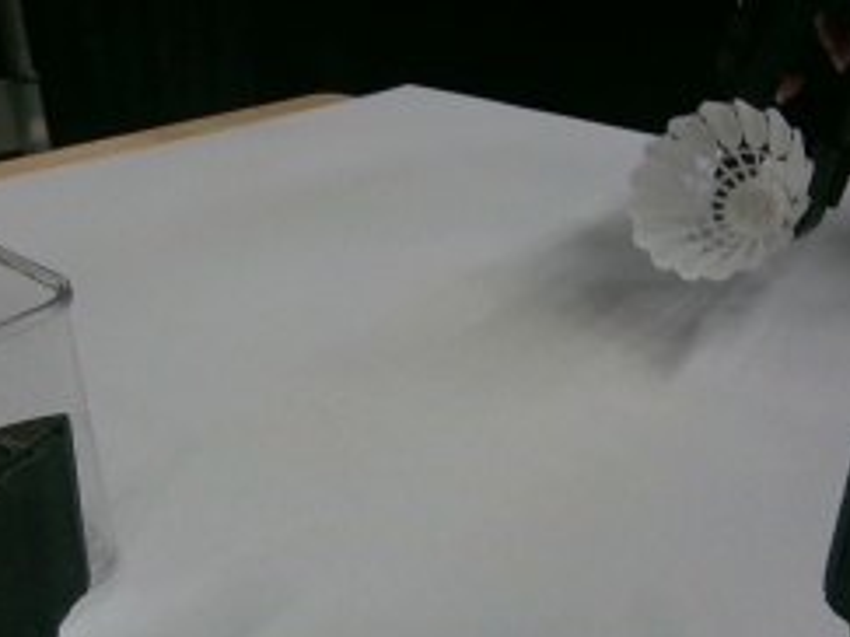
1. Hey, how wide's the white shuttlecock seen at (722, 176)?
about 6.6 cm
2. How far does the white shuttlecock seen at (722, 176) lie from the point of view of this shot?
about 28.9 cm
